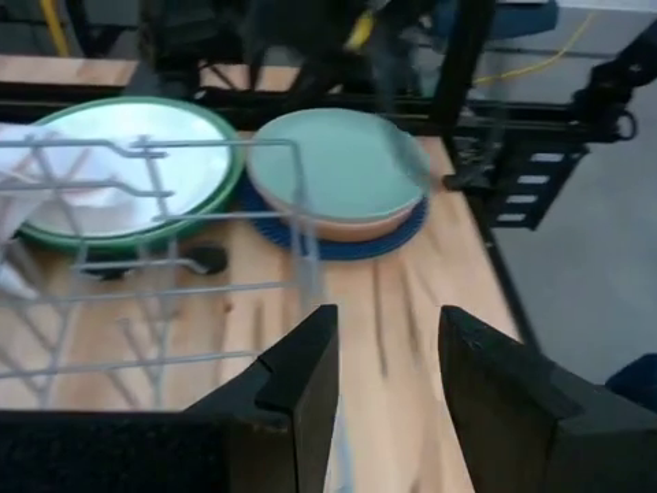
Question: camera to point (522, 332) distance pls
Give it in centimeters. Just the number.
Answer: 42.7

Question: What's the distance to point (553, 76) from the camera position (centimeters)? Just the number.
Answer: 230.4

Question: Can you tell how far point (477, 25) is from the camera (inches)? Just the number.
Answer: 20.4

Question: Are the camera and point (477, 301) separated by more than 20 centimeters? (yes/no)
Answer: Yes

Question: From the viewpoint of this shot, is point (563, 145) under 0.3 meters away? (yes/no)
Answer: No

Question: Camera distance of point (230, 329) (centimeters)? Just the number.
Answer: 40.5

